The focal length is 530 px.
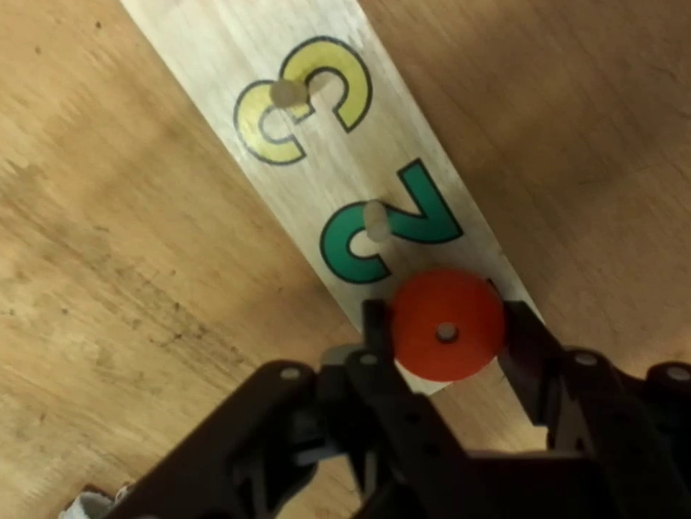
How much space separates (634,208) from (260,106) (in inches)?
4.84

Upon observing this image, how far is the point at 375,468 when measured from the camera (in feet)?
0.335

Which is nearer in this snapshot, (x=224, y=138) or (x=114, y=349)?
(x=224, y=138)

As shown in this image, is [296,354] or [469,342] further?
[296,354]

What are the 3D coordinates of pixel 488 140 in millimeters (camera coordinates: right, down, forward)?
(44, -37, 164)

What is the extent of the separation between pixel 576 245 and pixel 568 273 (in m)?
0.010

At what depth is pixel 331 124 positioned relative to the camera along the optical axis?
0.161 m

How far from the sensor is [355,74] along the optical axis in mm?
156

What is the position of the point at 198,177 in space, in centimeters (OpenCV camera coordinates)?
(-4.7, -2.6, 16.9)

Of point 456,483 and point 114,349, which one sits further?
point 114,349

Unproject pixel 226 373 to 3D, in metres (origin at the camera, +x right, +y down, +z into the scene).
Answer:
(-0.044, 0.042, 0.194)

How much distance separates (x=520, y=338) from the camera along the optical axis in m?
0.150

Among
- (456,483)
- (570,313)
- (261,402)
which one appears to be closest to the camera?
(456,483)

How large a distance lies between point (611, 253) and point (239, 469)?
14.2 centimetres

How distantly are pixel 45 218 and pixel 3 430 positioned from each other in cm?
9.1

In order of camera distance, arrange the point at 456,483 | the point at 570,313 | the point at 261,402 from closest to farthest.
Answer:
the point at 456,483, the point at 261,402, the point at 570,313

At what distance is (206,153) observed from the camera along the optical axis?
16.6 centimetres

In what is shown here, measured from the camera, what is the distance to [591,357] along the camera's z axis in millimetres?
125

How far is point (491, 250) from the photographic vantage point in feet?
0.572

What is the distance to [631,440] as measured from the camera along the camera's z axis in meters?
0.090

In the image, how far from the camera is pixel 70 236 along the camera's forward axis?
6.96 inches

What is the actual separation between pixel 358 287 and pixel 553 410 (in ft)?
0.244

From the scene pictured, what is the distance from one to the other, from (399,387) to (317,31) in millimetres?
103
